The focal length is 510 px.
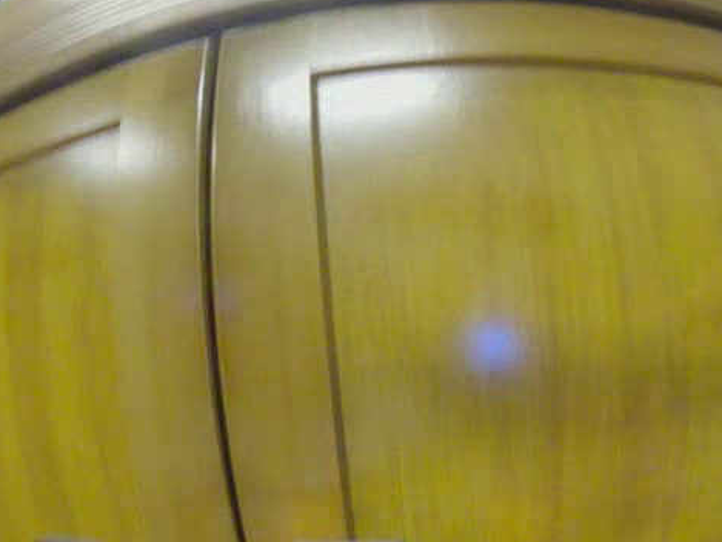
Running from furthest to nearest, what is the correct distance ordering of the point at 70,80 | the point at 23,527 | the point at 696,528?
the point at 70,80 > the point at 23,527 > the point at 696,528

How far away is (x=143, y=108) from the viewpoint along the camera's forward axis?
156 millimetres

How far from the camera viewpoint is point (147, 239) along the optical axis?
0.15m

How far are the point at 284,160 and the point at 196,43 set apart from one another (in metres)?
0.08

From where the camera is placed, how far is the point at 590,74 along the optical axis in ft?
0.45

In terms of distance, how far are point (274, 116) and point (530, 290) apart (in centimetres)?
9.5

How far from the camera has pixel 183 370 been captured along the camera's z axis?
13.6cm

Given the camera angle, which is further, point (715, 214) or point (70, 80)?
point (70, 80)

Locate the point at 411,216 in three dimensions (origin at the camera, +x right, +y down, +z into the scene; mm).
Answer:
(13, -17, 134)

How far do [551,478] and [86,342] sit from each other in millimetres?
150

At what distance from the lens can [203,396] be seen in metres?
0.13

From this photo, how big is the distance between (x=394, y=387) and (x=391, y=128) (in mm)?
84

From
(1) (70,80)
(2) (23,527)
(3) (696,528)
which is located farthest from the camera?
(1) (70,80)

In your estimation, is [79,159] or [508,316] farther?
[79,159]

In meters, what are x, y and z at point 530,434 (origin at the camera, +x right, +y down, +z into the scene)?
(0.046, 0.048, 0.120)

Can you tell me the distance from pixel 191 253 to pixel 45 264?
60 millimetres

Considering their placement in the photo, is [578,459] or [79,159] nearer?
[578,459]

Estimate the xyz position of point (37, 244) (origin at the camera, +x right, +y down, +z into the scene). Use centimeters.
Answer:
(-11.5, -1.9, 15.2)

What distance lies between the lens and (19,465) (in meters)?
0.14

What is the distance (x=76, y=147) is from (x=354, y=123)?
10.2cm

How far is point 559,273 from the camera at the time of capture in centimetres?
12.7

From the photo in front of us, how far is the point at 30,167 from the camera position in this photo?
0.16m

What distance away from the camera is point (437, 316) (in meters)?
0.13
